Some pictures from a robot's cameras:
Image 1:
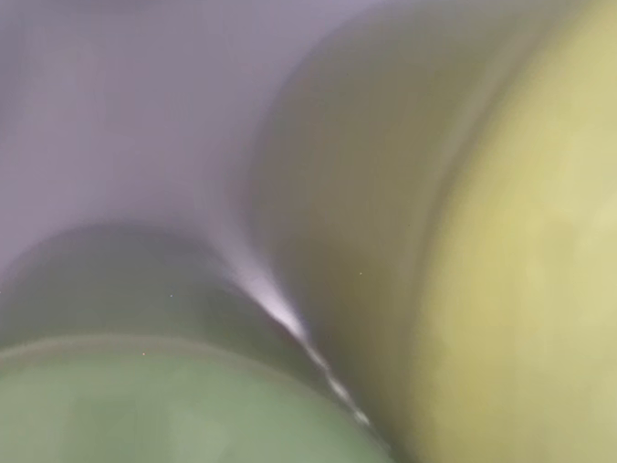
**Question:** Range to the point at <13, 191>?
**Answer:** 12.9 cm

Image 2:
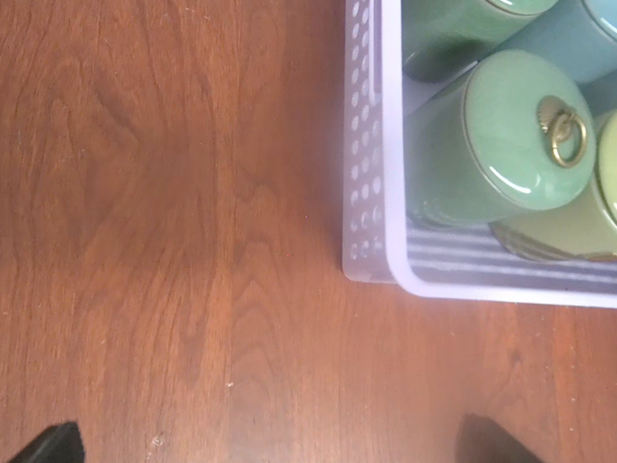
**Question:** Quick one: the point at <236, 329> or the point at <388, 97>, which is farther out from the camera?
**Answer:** the point at <236, 329>

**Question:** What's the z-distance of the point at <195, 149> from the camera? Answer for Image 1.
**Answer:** 13.9 cm

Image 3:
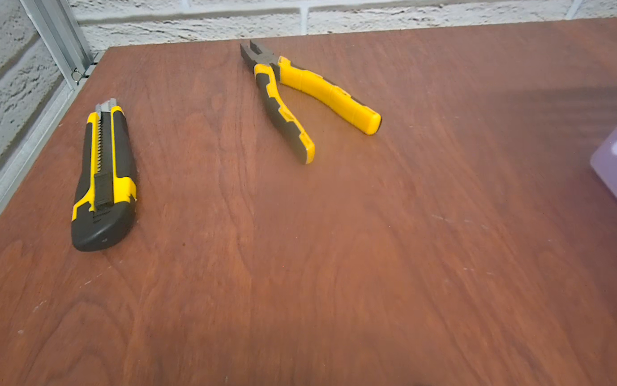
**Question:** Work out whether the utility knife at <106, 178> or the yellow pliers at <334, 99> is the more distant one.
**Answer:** the yellow pliers

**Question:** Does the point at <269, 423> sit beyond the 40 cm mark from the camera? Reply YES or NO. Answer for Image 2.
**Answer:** NO

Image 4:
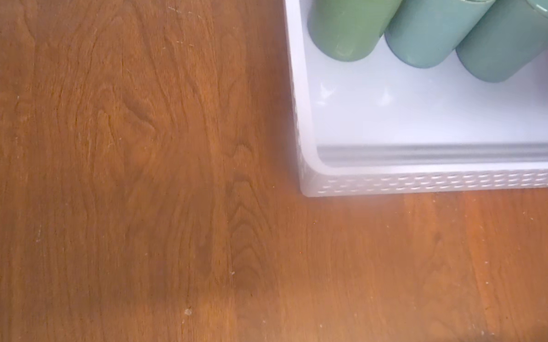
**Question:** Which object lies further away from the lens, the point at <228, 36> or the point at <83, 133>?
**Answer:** the point at <228, 36>

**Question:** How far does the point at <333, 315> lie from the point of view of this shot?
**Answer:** 25.1 cm

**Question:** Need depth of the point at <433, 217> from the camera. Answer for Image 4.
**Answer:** 28.9 cm

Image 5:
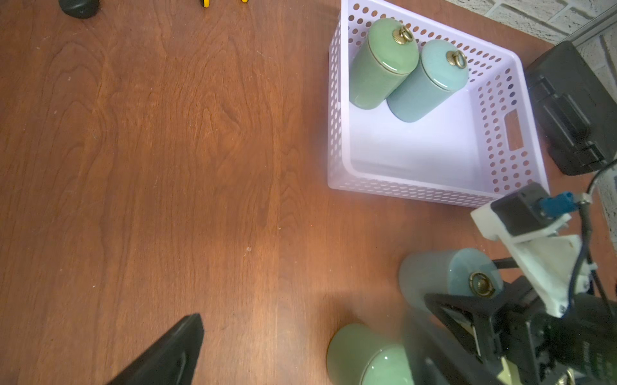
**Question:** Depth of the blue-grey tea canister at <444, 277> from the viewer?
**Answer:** 23.7 cm

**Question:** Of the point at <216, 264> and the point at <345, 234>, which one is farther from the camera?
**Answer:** the point at <345, 234>

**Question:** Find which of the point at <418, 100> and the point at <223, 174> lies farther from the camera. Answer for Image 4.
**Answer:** the point at <418, 100>

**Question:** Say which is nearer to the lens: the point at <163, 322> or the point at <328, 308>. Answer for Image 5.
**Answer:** the point at <163, 322>

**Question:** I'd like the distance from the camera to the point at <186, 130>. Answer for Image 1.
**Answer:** 13.8 cm

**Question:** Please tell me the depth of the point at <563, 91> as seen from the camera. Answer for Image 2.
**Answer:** 21.5 cm

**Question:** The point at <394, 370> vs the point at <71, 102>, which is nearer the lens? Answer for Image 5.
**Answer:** the point at <394, 370>

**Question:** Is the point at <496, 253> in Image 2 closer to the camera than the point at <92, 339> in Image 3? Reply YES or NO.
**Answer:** NO

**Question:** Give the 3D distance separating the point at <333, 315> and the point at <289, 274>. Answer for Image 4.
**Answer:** 5.0 cm

